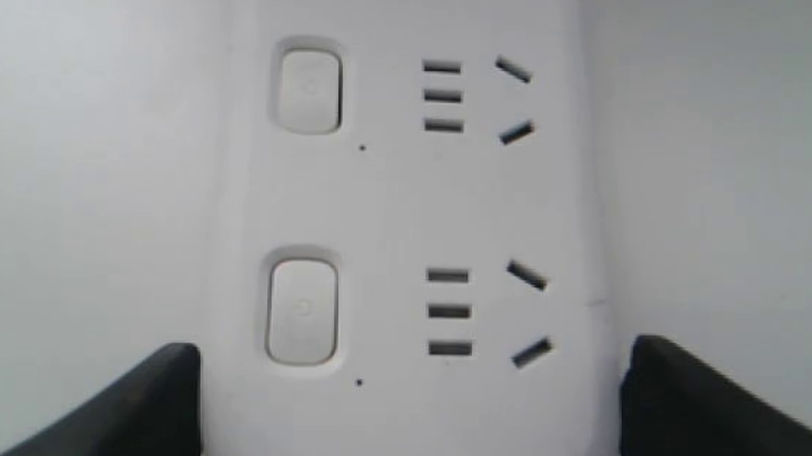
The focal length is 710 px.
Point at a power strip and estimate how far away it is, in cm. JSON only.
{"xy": [411, 353], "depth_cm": 11.8}
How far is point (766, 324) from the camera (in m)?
0.163
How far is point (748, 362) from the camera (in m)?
0.159
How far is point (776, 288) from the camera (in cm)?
16.6
